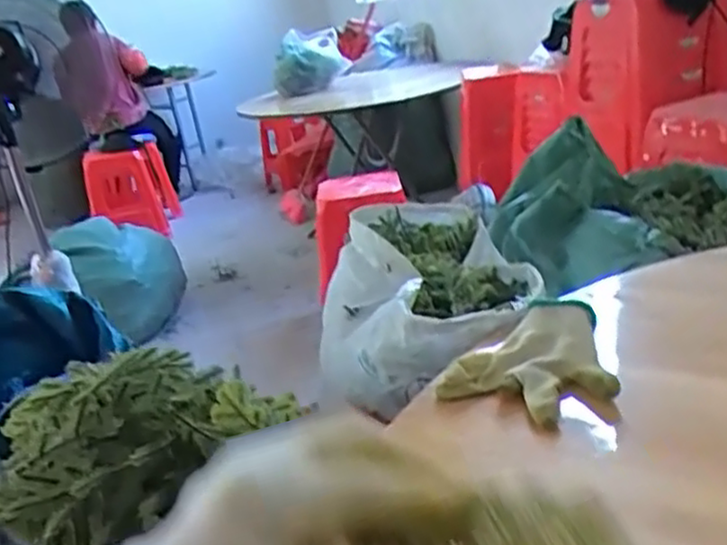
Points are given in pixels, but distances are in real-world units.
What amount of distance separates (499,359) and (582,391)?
7.9 centimetres

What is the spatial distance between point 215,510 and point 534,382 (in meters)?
0.399

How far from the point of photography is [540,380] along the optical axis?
59.2 cm

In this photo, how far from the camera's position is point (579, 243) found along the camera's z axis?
3.877ft

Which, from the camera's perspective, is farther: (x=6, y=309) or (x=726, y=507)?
(x=6, y=309)

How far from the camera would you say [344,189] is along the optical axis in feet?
8.061

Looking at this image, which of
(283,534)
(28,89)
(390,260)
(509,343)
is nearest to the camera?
(283,534)

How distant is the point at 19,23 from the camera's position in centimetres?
178.7

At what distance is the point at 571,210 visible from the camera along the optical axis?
1146 millimetres

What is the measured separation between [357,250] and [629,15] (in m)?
1.266

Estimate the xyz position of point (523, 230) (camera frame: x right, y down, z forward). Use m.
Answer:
(0.278, -0.073, 1.229)

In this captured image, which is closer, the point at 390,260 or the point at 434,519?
the point at 434,519

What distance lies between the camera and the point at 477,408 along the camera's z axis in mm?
613

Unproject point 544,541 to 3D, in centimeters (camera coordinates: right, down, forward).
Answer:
(6.4, 9.5, 24.8)

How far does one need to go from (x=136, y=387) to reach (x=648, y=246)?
753 mm

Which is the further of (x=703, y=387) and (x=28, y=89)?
(x=28, y=89)

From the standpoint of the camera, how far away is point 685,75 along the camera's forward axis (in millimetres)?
1806

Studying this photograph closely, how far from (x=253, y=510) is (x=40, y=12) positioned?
1.771m

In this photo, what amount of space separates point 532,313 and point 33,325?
2.474 feet

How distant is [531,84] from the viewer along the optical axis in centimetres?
254.1

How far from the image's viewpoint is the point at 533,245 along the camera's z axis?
122.6cm

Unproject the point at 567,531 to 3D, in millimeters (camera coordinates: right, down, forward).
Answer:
(72, 92, 250)

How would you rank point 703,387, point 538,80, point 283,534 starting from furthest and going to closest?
point 538,80
point 703,387
point 283,534
